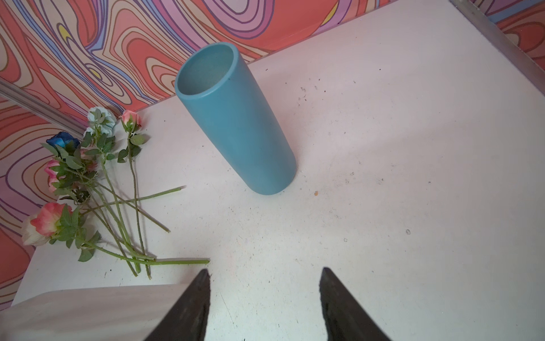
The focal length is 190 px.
Prompt: Let me know the depth of the surface at (294,242).
Response: ~301 millimeters

Prompt: How much distance separates the camera from the surface at (317,57)?
Response: ~448 millimeters

Prompt: What's the distance to the surface at (373,268) from the camera position?
Response: ~251 millimeters

